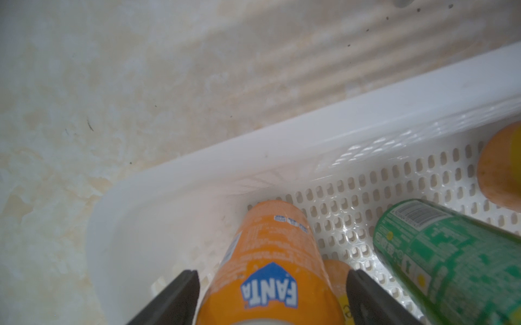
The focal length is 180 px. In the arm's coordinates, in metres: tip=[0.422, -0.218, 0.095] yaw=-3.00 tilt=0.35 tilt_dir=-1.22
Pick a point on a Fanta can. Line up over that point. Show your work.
Fanta can: at (270, 247)
Where the gripper would land: (272, 215)
Gap right in the picture ≈ 0.003 m
Gap up in the picture ≈ 0.019 m (measured in the arm's xy plane; from this camera angle, the point appears below the landing spot)
Picture right, in the arm's axes = (cos(yaw), sin(yaw)) = (cos(-3.00), sin(-3.00)) = (-0.990, -0.141)
Picture up, in the arm's axes = (-sin(yaw), cos(yaw)) = (0.141, -0.990)
Move = gap right × picture right + gap up × picture up = 0.003 × (-0.990, -0.141) + 0.019 × (0.141, -0.990) = (0.000, -0.019) m
Target = tip + move = (0.422, -0.218) + (0.000, -0.019) = (0.422, -0.237) m
Length of the move = √(0.000² + (-0.019)²) = 0.019 m
Already lined up (within 0.02 m)? 0.019 < 0.02, so yes
